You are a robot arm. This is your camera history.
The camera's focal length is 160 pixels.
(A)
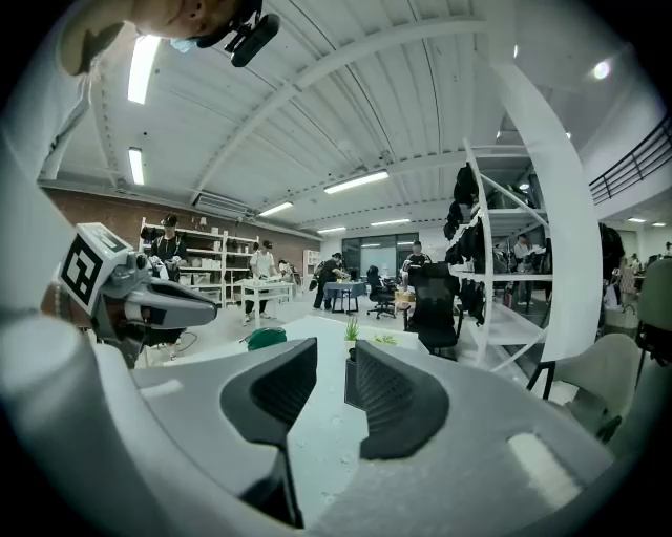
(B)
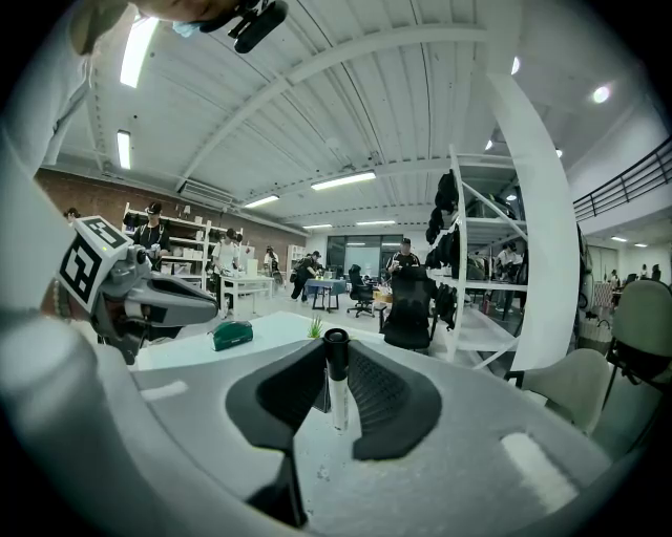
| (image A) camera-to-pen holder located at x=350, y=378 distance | 0.27 m |
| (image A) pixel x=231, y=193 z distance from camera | 3.18 m |
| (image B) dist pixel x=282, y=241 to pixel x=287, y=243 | 0.19 m |
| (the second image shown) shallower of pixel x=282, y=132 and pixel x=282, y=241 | pixel x=282, y=132 |
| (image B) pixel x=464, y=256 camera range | 0.79 m |
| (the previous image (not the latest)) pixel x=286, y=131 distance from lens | 1.69 m |
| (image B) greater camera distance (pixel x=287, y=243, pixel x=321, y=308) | pixel x=287, y=243 |
